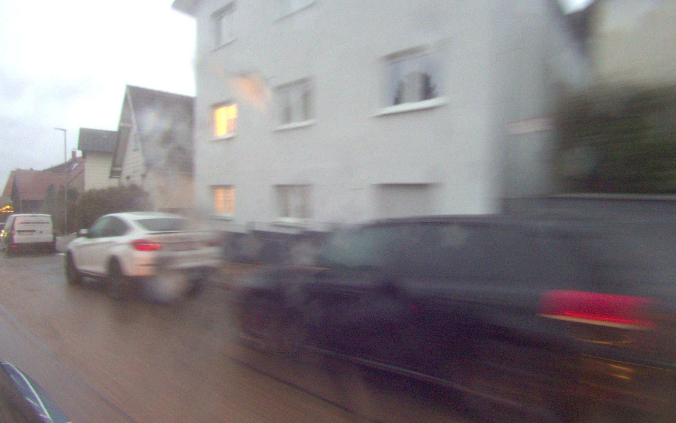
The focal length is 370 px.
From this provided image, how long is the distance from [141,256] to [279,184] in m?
4.36

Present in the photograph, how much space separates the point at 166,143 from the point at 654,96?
19.5 metres

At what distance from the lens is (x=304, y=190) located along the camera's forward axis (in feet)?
31.4

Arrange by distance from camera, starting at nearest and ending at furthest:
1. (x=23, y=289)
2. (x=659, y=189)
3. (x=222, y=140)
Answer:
1. (x=659, y=189)
2. (x=23, y=289)
3. (x=222, y=140)

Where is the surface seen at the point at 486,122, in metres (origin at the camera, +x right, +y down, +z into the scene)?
(2.54, -1.49, 6.42)

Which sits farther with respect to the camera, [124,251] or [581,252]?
[124,251]

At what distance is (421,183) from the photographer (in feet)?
23.9

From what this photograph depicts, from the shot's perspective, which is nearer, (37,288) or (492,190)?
(492,190)

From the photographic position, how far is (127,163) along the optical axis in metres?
21.5

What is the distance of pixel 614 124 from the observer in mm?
4813

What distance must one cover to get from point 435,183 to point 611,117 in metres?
2.92

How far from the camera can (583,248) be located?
246 cm

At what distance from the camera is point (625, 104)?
483 cm

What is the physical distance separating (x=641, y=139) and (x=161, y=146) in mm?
19283

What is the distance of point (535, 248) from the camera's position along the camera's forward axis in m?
2.49

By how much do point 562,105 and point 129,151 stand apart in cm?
2210

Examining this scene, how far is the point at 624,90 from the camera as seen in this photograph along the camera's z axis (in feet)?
15.8

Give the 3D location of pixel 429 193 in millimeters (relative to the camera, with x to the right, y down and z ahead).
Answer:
(1783, -351, 7312)

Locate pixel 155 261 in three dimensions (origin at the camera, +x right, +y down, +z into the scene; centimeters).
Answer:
(-319, 84, 634)

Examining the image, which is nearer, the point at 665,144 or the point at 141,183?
the point at 665,144

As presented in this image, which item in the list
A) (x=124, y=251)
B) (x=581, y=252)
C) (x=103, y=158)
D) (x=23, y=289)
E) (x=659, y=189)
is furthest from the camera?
(x=103, y=158)

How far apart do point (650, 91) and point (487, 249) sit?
404 cm

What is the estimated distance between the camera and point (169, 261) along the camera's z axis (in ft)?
21.4
